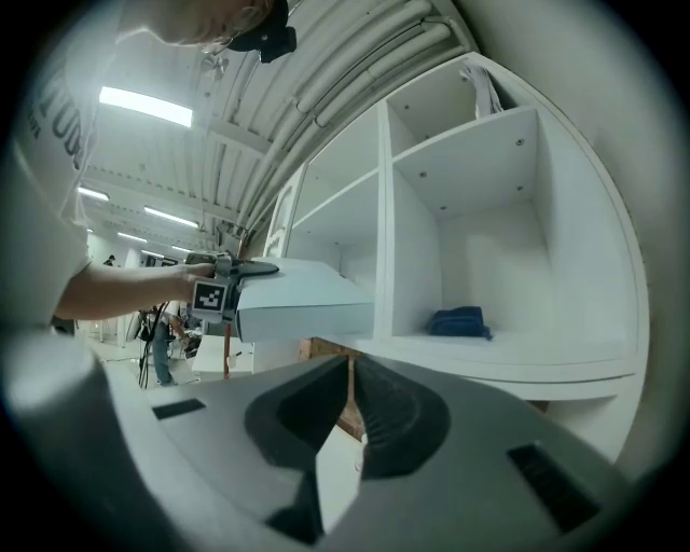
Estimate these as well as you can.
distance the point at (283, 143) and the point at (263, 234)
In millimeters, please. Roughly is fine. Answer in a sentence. The segment joining the point at (283, 143) and the point at (263, 234) has a length of 1679 mm.
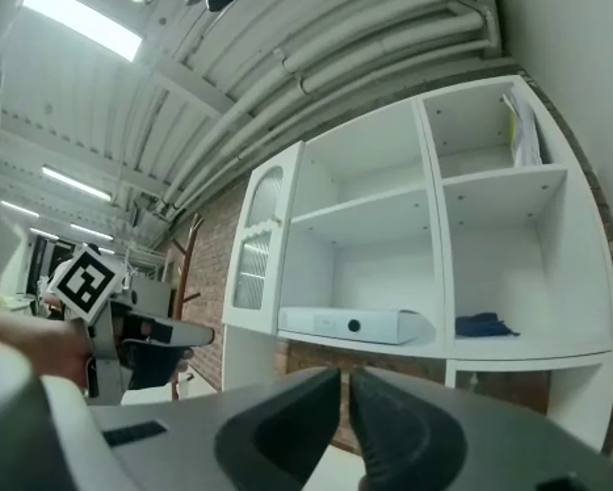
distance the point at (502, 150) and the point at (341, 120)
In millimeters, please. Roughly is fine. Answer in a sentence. The segment joining the point at (502, 150) and the point at (341, 120) has a length of 935 mm.
